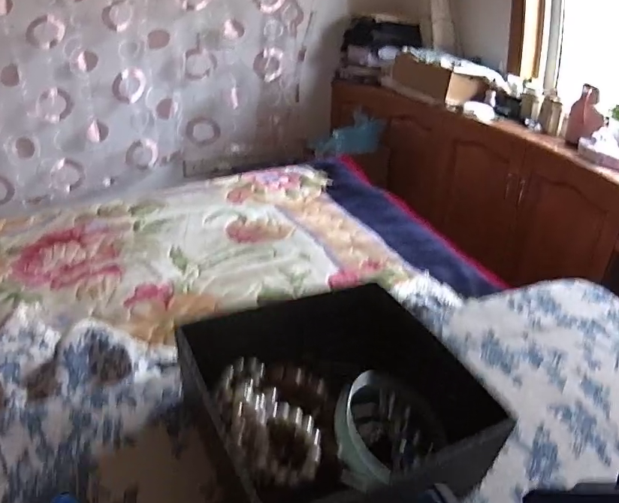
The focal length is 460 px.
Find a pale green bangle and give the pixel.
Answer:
(348, 430)

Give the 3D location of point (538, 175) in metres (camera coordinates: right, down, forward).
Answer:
(0.727, -0.278, 1.347)

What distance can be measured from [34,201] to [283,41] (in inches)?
50.79

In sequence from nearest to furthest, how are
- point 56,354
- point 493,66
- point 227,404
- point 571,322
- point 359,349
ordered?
point 227,404 → point 359,349 → point 571,322 → point 56,354 → point 493,66

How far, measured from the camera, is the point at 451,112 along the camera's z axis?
5.303 ft

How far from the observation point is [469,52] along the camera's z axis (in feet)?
6.38

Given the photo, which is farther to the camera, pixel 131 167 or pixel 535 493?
pixel 131 167

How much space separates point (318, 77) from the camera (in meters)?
2.15

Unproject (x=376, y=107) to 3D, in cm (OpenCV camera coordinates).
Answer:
(30.4, -64.5, 197.7)

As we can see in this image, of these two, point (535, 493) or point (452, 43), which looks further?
point (452, 43)

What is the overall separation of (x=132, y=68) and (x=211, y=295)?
4.442 feet

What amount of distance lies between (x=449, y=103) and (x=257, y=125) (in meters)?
0.87

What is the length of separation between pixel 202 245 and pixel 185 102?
1.12 meters

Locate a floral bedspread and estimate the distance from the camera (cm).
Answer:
(100, 254), 97.7 cm

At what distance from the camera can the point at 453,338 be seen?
325mm

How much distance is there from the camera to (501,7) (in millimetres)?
1715

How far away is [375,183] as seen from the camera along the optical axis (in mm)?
1934

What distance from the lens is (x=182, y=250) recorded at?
3.311ft

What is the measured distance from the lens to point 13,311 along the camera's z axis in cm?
74.1
